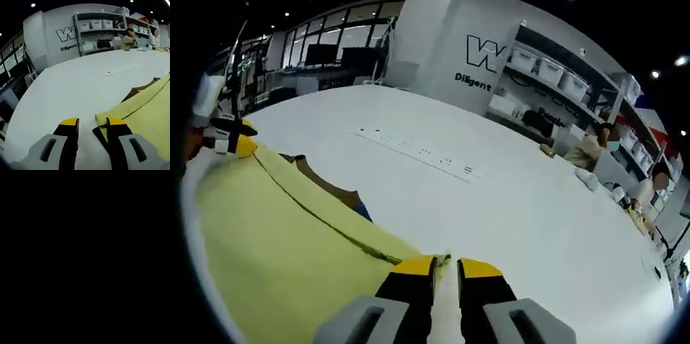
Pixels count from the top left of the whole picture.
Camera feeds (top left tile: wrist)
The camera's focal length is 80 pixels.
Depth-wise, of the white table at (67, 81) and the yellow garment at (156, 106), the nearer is the yellow garment.
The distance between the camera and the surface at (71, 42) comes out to 207.8 centimetres.
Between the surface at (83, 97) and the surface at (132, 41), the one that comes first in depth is the surface at (83, 97).
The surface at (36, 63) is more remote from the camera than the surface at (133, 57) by 123.2 centimetres.
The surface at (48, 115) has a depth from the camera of 17.6 centimetres.
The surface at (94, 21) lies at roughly 138.1 centimetres from the camera.
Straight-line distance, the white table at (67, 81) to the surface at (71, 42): 221.5 centimetres.
